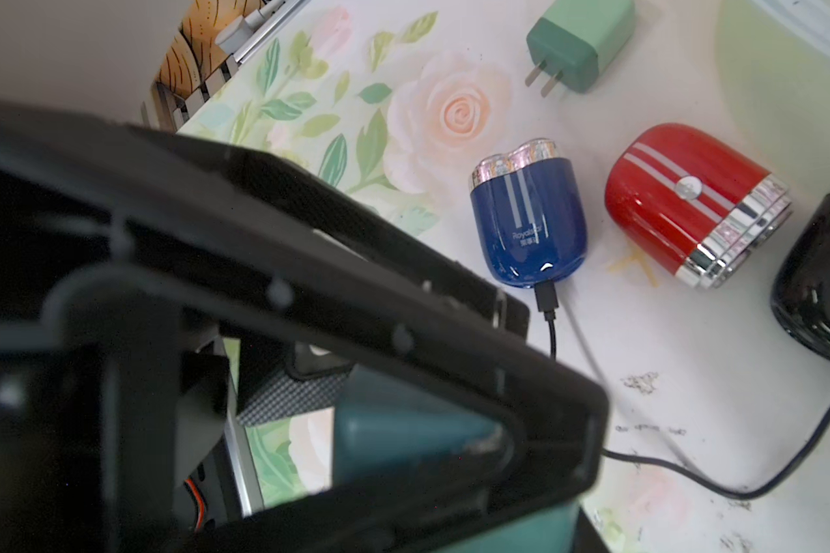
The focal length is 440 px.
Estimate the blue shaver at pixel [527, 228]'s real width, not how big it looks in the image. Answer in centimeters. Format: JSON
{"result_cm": 5.3}
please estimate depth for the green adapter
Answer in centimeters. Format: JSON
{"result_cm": 23.5}
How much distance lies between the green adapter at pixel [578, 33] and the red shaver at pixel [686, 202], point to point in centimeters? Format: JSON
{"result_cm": 10.6}
